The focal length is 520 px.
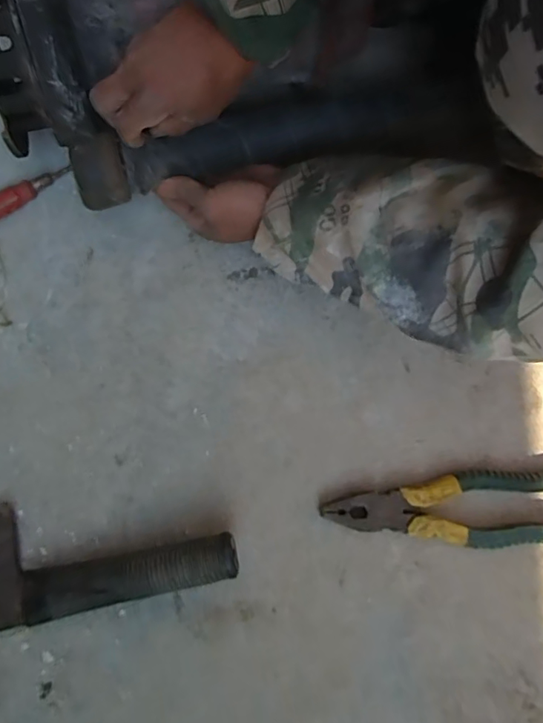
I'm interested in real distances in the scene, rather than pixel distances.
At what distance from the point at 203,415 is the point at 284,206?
0.191 m

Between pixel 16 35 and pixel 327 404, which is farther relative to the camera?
pixel 327 404

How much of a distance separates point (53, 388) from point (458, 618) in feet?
1.217

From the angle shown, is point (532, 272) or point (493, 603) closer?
point (532, 272)

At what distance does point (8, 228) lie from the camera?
46.4 cm

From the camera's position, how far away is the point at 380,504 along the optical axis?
1.487 ft

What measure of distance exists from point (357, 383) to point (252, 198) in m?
0.187

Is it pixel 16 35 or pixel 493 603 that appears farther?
pixel 493 603

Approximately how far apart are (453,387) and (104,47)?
0.409 metres

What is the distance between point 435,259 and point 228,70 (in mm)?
189

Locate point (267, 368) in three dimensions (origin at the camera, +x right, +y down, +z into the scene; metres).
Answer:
(-0.006, -0.001, 0.468)

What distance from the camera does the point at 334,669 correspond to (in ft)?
1.446

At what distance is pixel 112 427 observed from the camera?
0.452 metres

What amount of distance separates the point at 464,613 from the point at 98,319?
0.380m

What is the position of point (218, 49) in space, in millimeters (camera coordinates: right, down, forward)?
(-36, -214, 320)

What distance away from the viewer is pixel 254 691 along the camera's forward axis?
437 mm

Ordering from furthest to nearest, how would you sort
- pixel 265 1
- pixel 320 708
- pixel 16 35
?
1. pixel 320 708
2. pixel 16 35
3. pixel 265 1

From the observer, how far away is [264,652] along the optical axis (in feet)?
1.452

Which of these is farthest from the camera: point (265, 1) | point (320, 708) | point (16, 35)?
point (320, 708)

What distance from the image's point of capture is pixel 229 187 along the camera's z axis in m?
0.406

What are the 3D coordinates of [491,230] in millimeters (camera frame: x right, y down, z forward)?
(133, -85, 323)

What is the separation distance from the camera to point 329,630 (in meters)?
0.441

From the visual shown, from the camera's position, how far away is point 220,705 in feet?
1.430
